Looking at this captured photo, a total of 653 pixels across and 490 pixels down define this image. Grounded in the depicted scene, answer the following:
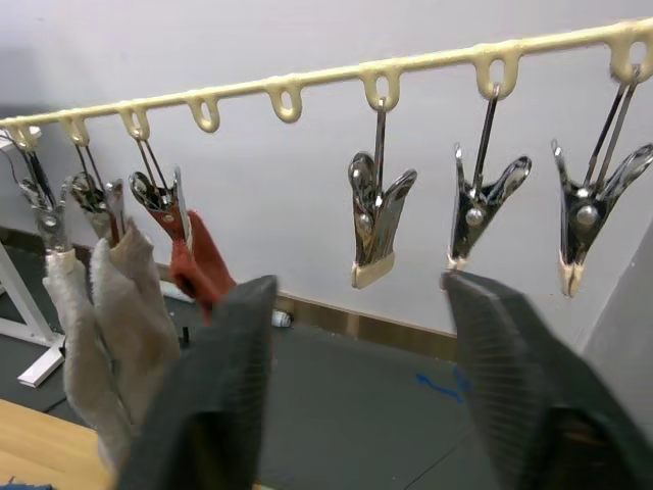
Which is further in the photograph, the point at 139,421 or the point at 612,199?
the point at 139,421

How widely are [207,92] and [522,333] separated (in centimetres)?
17.8

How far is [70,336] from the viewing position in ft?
0.713

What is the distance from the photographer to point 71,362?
0.220 metres

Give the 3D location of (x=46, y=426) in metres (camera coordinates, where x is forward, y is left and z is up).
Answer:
(0.323, 0.230, -0.153)

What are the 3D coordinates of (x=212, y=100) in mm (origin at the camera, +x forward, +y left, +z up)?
(198, 57, 69)

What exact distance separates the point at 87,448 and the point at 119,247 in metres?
0.189

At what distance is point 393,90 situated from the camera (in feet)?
0.558

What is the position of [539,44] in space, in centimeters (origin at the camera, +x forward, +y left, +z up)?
(14.6, -7.9, 7.2)

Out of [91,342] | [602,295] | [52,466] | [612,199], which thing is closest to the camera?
[612,199]

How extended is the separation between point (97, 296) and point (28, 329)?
127.9 centimetres

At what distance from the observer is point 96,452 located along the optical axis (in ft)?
0.998

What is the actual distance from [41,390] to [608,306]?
1.404m

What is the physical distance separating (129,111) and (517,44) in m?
0.176

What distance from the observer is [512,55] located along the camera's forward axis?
0.147 meters

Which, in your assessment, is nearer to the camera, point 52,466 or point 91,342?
point 91,342

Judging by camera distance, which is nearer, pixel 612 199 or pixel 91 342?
pixel 612 199

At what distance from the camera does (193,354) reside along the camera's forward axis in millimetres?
69

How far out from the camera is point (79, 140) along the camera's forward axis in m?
0.230

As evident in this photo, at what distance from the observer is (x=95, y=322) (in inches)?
8.86

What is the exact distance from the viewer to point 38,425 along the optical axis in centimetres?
32.4

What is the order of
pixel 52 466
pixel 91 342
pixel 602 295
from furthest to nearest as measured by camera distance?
pixel 602 295, pixel 52 466, pixel 91 342

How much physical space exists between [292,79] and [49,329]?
4.178ft
